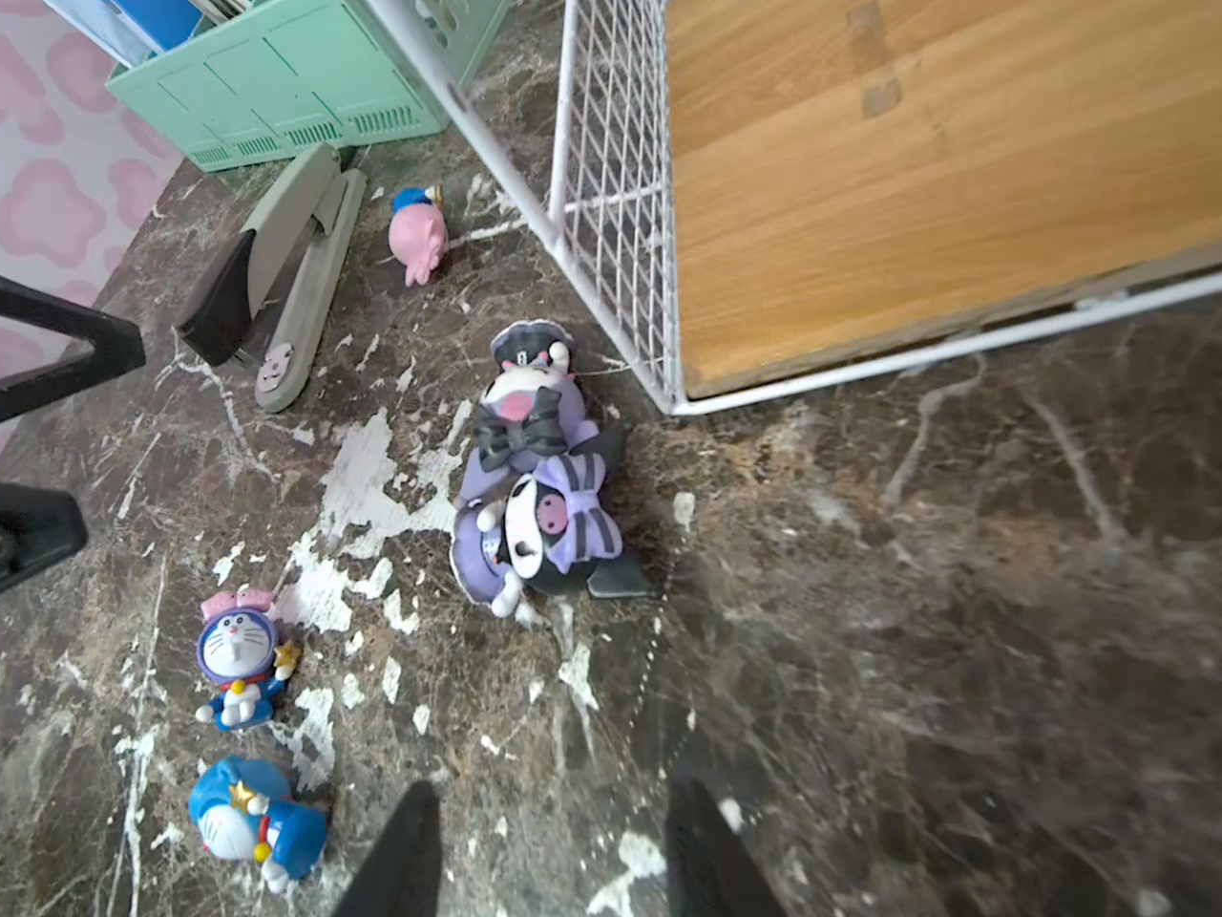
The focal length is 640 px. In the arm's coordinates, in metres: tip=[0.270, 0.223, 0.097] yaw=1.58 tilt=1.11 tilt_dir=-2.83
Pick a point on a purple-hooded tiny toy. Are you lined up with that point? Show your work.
Purple-hooded tiny toy: at (236, 657)
Going straight down, the gripper lands at: (728, 847)
Gap right in the image: about -0.177 m
Gap up in the image: about 0.060 m
Image right, in the arm's axes = (cos(yaw), sin(yaw)) = (cos(1.58), sin(1.58)) = (-0.009, 1.000)
Image up, in the arm's axes = (-sin(yaw), cos(yaw)) = (-1.000, -0.009)
Move = gap right * image right + gap up * image up = -0.177 * (-0.009, 1.000) + 0.060 * (-1.000, -0.009) = (-0.058, -0.178) m
Target = tip + move = (0.270, 0.223) + (-0.058, -0.178) = (0.212, 0.045) m
Length of the move = sqrt((-0.058)^2 + (-0.178)^2) = 0.187 m
Lined up (within 0.02 m)? 0.187 >= 0.02, so no
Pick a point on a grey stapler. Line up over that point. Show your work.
Grey stapler: at (321, 293)
Going straight down, the gripper lands at: (728, 847)
Gap right in the image: about -0.189 m
Gap up in the image: about 0.251 m
Image right, in the arm's axes = (cos(yaw), sin(yaw)) = (cos(1.58), sin(1.58)) = (-0.009, 1.000)
Image up, in the arm's axes = (-sin(yaw), cos(yaw)) = (-1.000, -0.009)
Move = gap right * image right + gap up * image up = -0.189 * (-0.009, 1.000) + 0.251 * (-1.000, -0.009) = (-0.249, -0.191) m
Target = tip + move = (0.270, 0.223) + (-0.249, -0.191) = (0.021, 0.032) m
Length of the move = sqrt((-0.249)^2 + (-0.191)^2) = 0.314 m
Lined up before moving (within 0.02 m)? 0.314 >= 0.02, so no
